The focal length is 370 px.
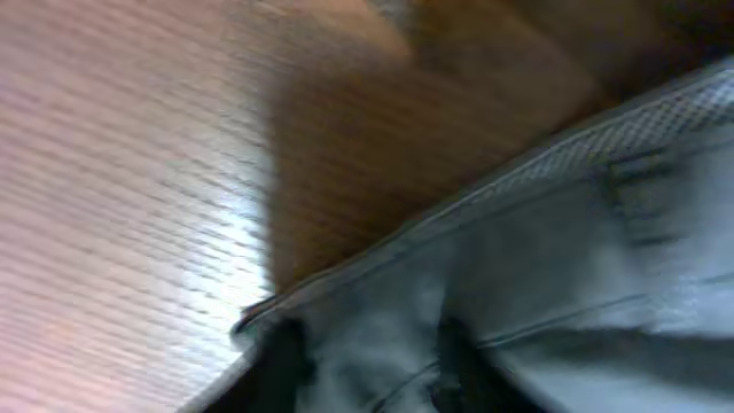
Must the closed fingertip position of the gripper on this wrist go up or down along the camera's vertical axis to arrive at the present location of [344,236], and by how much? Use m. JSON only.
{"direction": "up", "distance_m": 0.026}

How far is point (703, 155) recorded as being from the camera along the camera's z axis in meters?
0.08

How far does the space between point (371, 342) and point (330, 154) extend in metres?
0.05

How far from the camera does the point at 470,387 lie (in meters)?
0.06

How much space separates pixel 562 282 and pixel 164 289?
0.10m

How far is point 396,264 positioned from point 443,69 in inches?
1.82

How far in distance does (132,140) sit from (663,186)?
123 mm

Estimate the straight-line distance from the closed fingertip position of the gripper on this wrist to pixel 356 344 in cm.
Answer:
0.4

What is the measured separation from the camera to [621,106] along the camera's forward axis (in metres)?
0.08

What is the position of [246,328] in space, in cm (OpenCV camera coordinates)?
(-3.4, 3.3, 10.1)

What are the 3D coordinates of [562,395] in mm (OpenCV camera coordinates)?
(53, 52, 102)

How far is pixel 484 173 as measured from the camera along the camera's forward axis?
88 millimetres

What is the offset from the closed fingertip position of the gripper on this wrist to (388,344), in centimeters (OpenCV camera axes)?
(0.6, 0.2, 0.2)

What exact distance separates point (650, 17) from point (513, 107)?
0.107 ft

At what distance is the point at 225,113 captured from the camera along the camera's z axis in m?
0.08

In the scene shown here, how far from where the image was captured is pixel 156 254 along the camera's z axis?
9.5 centimetres

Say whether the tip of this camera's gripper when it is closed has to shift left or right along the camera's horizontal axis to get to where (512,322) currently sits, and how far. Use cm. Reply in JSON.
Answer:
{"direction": "right", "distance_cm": 3.7}

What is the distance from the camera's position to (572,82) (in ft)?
0.27

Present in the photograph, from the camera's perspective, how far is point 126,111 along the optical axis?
84 mm

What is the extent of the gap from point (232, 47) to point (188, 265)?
2.16 inches

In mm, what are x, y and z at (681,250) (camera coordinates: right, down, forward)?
(75, 10, 88)

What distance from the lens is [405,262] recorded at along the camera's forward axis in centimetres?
9.1
